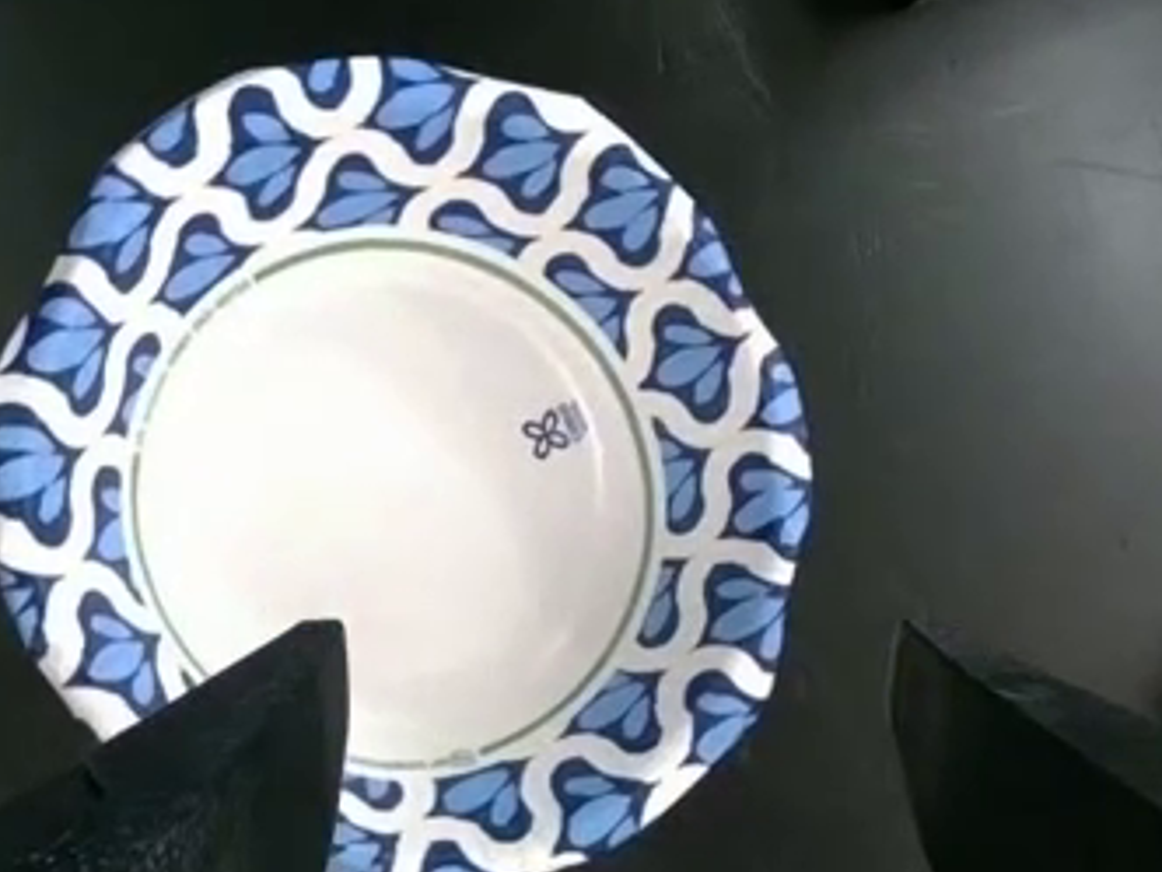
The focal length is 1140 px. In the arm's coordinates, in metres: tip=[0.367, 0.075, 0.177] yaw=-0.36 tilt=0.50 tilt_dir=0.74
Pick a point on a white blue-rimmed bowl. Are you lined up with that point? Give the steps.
White blue-rimmed bowl: at (425, 530)
Spot straight below the gripper: (410, 622)
Error right in the image ≈ 0.003 m
Error up in the image ≈ 0.023 m
Image right, in the arm's axes = (cos(yaw), sin(yaw)) = (cos(-0.36), sin(-0.36)) = (0.936, -0.352)
Image up, in the arm's axes = (-sin(yaw), cos(yaw)) = (0.352, 0.936)
Move = error right · image right + error up · image up = 0.003 · (0.936, -0.352) + 0.023 · (0.352, 0.936) = (0.011, 0.020) m
Goal = tip + move = (0.367, 0.075) + (0.011, 0.020) = (0.378, 0.095) m
Length of the move = √(0.011² + 0.020²) = 0.023 m
Lined up (within 0.02 m)? 0.023 ≥ 0.02, so no
